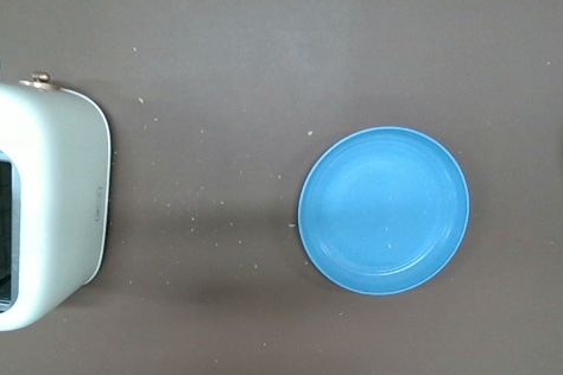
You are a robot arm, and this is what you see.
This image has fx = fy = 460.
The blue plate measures 20 centimeters across.
